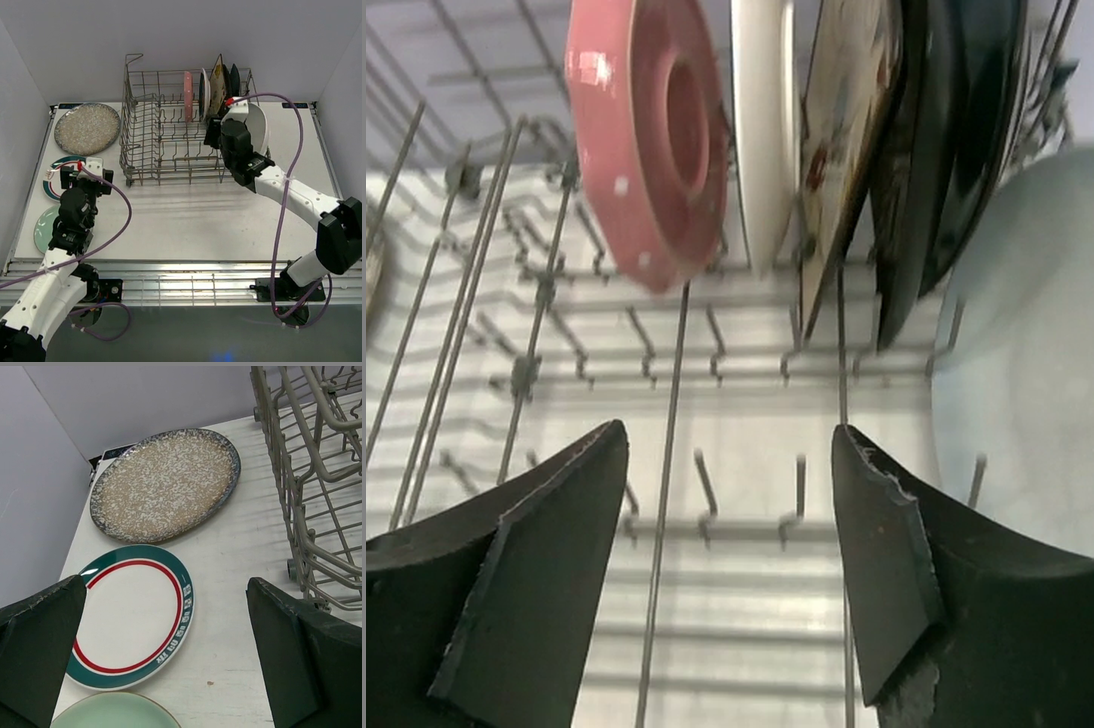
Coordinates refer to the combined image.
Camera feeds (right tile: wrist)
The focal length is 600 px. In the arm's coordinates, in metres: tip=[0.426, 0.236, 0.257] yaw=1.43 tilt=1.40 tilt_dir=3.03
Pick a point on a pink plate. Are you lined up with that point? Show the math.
Pink plate: pixel (648, 123)
Going straight down, the gripper lands at: (809, 592)
Gap right in the picture ≈ -0.056 m
Gap up in the picture ≈ 0.193 m
Picture right, in the arm's axes = (cos(yaw), sin(yaw)) = (cos(1.43), sin(1.43)) = (0.140, 0.990)
Picture up, in the arm's axes = (-sin(yaw), cos(yaw)) = (-0.990, 0.140)
Move = gap right · picture right + gap up · picture up = -0.056 · (0.140, 0.990) + 0.193 · (-0.990, 0.140) = (-0.199, -0.028) m
Target = tip + move = (0.426, 0.236) + (-0.199, -0.028) = (0.227, 0.208) m
Length of the move = √((-0.199)² + (-0.028)²) = 0.201 m
Lined up (within 0.02 m)? 0.201 ≥ 0.02, so no
